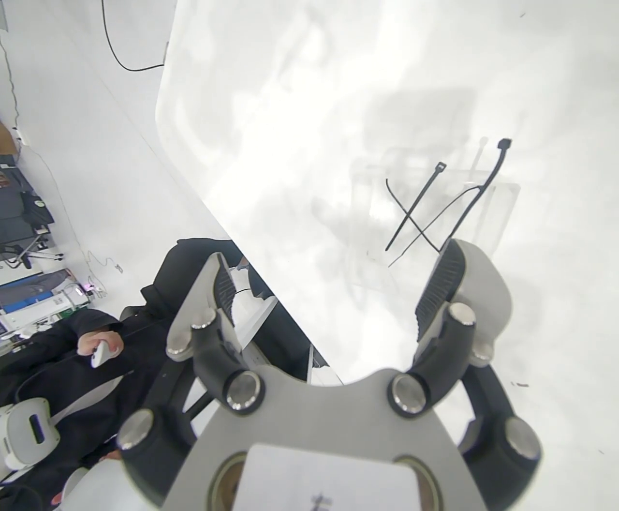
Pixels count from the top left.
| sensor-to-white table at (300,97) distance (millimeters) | 186 |
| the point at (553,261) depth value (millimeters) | 148 |
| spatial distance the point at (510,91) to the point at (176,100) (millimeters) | 319 |
